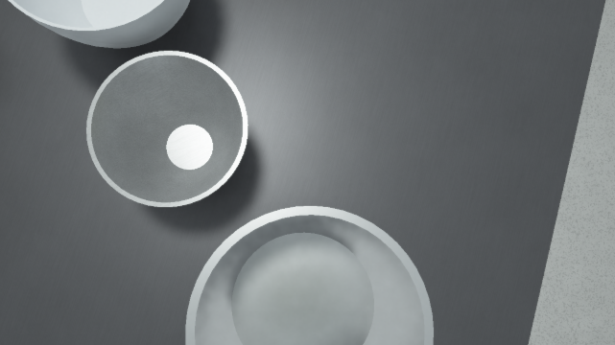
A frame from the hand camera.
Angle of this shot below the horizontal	79 degrees
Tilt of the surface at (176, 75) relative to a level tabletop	60 degrees
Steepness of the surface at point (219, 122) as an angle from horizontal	57 degrees
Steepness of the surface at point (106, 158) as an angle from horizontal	63 degrees
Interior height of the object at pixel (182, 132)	4 cm
